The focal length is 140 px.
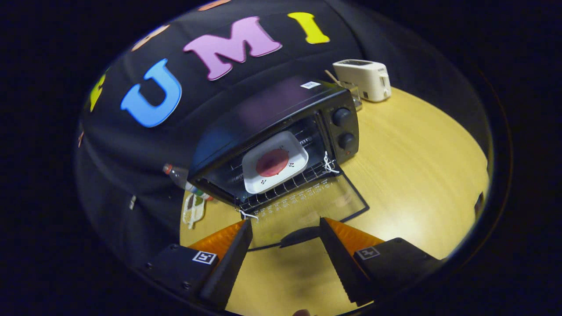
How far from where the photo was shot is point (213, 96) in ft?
1.63

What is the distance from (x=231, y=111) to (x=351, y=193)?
367 millimetres

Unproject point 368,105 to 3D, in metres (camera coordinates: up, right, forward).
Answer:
(0.237, 0.293, 0.406)

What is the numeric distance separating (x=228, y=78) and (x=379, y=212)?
2.329 feet

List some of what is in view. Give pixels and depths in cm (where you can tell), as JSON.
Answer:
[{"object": "cream-coloured pop-up toaster", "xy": [363, 79], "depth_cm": 33.7}, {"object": "wire rack", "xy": [285, 188]}, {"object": "glass door", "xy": [307, 206]}, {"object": "white rectangular plastic tray", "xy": [275, 162], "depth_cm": 31.8}, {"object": "pale wooden counter", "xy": [408, 166], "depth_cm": 23.5}, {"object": "black toaster oven", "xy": [281, 131]}]

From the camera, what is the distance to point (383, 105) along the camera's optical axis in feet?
1.22

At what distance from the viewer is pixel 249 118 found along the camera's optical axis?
0.820 feet

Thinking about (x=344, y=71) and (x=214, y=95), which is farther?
(x=214, y=95)

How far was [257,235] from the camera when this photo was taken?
0.975 ft

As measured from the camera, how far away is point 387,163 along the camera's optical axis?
0.877ft

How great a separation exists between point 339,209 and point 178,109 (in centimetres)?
72.2

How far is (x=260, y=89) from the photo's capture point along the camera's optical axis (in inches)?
21.47

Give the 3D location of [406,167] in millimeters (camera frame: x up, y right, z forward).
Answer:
(-9, 271, 238)

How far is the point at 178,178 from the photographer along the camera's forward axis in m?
0.32

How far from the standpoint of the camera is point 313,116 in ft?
0.69

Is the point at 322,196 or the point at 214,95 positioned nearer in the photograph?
the point at 322,196

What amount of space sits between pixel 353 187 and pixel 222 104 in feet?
1.98

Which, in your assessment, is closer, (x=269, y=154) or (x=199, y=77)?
(x=269, y=154)
